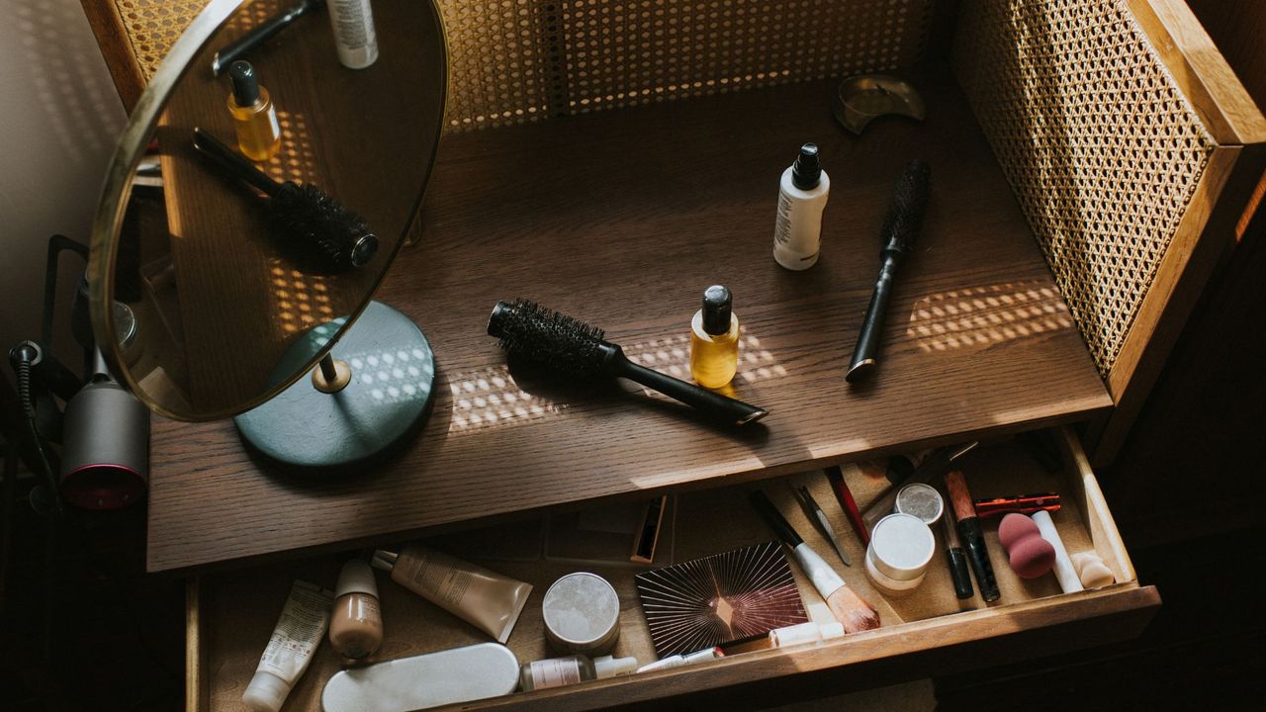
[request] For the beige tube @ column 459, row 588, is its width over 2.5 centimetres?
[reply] yes
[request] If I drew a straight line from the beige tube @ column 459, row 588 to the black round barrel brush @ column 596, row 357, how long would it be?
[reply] 22 centimetres
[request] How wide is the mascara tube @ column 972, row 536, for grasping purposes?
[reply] 2 centimetres
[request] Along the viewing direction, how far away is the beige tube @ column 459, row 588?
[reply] 134 centimetres
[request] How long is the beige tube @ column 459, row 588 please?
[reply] 13 centimetres
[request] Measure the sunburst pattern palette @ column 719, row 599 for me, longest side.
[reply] 13 centimetres
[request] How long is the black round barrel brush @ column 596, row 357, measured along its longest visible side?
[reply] 23 centimetres
